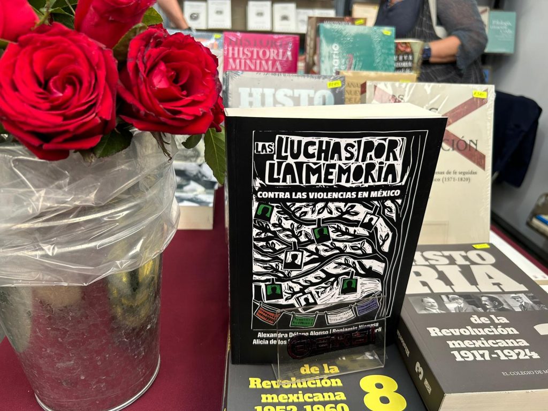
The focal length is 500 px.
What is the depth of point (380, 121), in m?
0.41
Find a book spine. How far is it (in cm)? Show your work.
Pixel: (231, 235)
Edges: (229, 117), (234, 363)
Span in pixels = √((234 - 229)² + (363 - 117)²) = 246 px
True span ≈ 21.4 cm
Depth = focal length · true span / span in pixels = 500 · 21.4 / 246 = 43.5 cm
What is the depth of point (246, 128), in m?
0.41
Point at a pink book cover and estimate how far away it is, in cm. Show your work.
Pixel: (260, 52)
Edges: (223, 50), (298, 54)
Span in pixels = √((298 - 223)² + (54 - 50)²) = 75 px
True span ≈ 13.2 cm
Depth = focal length · true span / span in pixels = 500 · 13.2 / 75 = 88.0 cm
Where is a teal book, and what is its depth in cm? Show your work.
Pixel: (356, 48)
Edges: (319, 47), (394, 48)
Span in pixels = √((394 - 319)² + (48 - 47)²) = 75 px
True span ≈ 12.6 cm
Depth = focal length · true span / span in pixels = 500 · 12.6 / 75 = 84.0 cm
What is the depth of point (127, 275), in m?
0.42
